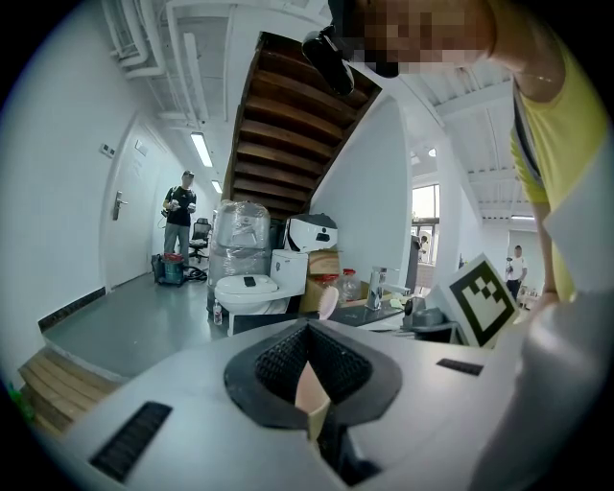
**Question:** From this vantage point, how far off is pixel (236,145) in m?
**Answer:** I'd say 1.43 metres.

**Question:** How far into the scene is pixel (307,222), counting from the camera in m?
**Answer:** 1.48 metres.

**Question:** how far apart pixel (186,162) and pixel (299,183)
Use m.
**Answer:** Straight line: 2.90 metres.

**Question:** Depth-wise, how much farther is pixel (188,292) than pixel (274,295) in m?
**Answer:** The gap is 0.56 metres.

**Question:** how far between pixel (236,145) and pixel (266,171)
Use m.
**Answer:** I'd say 0.54 metres.

